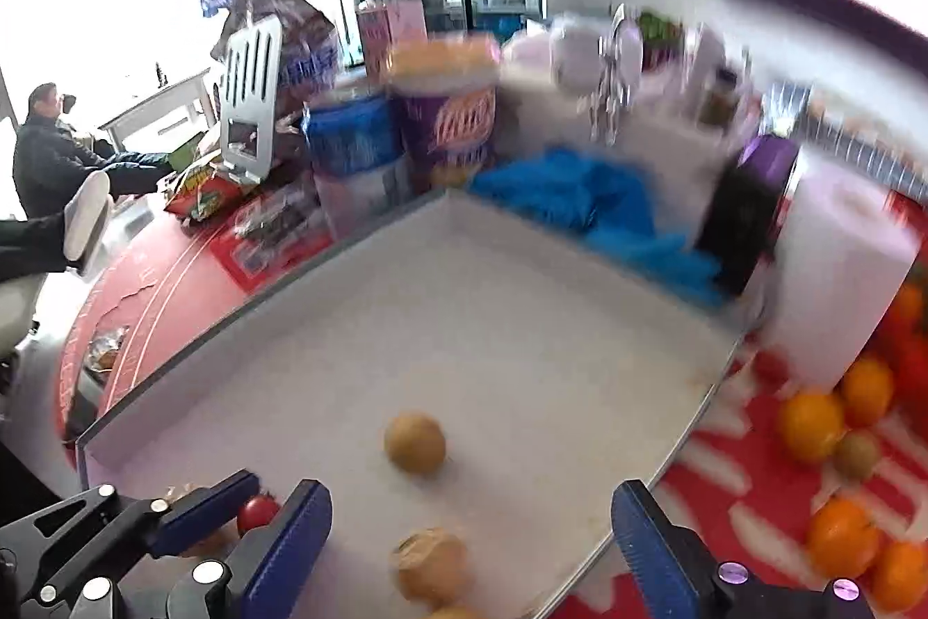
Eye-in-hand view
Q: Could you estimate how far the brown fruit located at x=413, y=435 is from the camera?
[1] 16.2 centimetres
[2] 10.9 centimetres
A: [1]
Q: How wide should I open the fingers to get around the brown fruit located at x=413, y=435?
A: 2.4 centimetres
